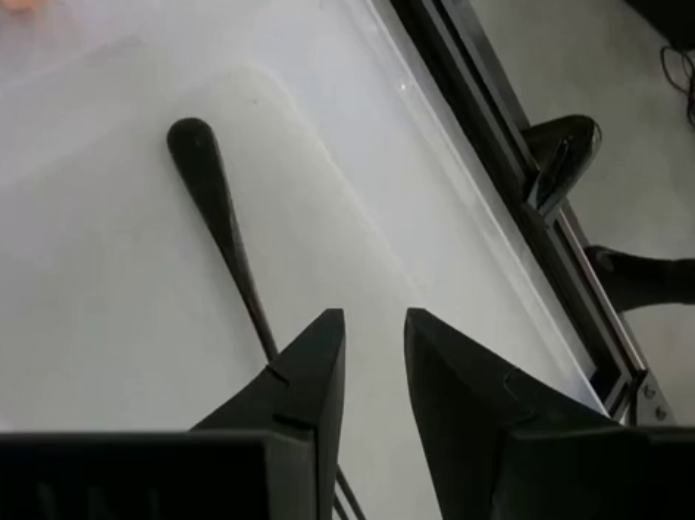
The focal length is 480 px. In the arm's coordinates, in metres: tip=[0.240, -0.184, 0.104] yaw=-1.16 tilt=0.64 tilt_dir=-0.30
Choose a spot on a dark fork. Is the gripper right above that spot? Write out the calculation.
Dark fork: pixel (222, 228)
Spot straight below the gripper: (255, 323)
Offset right in the image ≈ -0.015 m
Offset up in the image ≈ 0.040 m
Image right, in the arm's axes = (cos(yaw), sin(yaw)) = (cos(-1.16), sin(-1.16)) = (0.399, -0.917)
Image up, in the arm's axes = (-sin(yaw), cos(yaw)) = (0.917, 0.399)
Move = offset right × image right + offset up × image up = -0.015 × (0.399, -0.917) + 0.040 × (0.917, 0.399) = (0.031, 0.030) m
Target = tip + move = (0.240, -0.184) + (0.031, 0.030) = (0.271, -0.154) m
Length of the move = √(0.031² + 0.030²) = 0.043 m
Lined up (within 0.02 m)? 0.043 ≥ 0.02, so no
